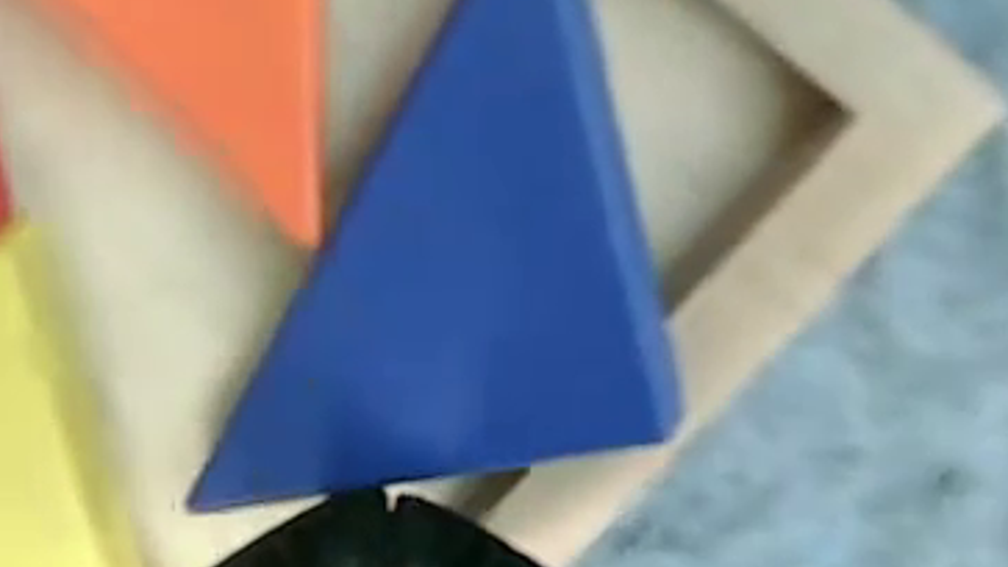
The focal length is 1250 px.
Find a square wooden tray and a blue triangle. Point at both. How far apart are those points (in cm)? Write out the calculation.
Square wooden tray: at (795, 109), depth ≈ 11.0 cm
Blue triangle: at (476, 323), depth ≈ 11.3 cm
Offset across the image ≈ 3.4 cm
Depth offset = 11.3 - 11.0 = 0.3 cm
Straight-line distance = √(offset across the image² + depth offset²) = √(3.4² + 0.3²) = 3.4 cm
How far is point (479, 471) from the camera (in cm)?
11.7
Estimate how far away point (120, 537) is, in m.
0.126
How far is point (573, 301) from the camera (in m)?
0.110
